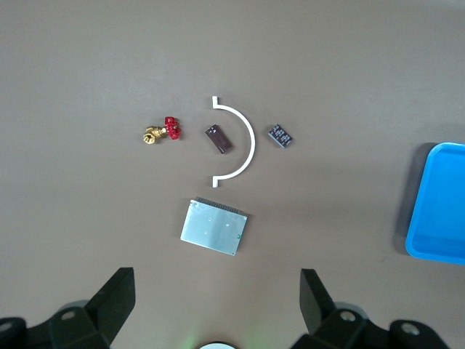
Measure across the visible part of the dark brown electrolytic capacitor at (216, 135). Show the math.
True size ≈ 6.7 cm
Edge pixels: (210, 126), (228, 151)
Apparent size = sqrt((228 - 210)^2 + (151 - 126)^2) = 31 px
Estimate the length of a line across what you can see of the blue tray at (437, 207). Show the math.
True size ≈ 25.8 cm
Edge pixels: (435, 146), (435, 260)
Apparent size = 260 - 146 = 114 px
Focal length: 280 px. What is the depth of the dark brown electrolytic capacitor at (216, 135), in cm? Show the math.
Distance = focal length * true size / apparent size = 280 * 6.7 / 31 = 60.5 cm
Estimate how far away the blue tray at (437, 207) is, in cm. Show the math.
Distance = focal length * true size / apparent size = 280 * 25.8 / 114 = 63.4 cm
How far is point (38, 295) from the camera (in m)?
0.72
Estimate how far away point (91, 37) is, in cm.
60.7
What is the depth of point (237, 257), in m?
0.68
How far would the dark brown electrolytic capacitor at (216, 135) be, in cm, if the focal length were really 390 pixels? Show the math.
Distance = focal length * true size / apparent size = 390 * 6.7 / 31 = 84.3 cm
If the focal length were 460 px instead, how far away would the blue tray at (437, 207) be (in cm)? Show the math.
Distance = focal length * true size / apparent size = 460 * 25.8 / 114 = 104.1 cm
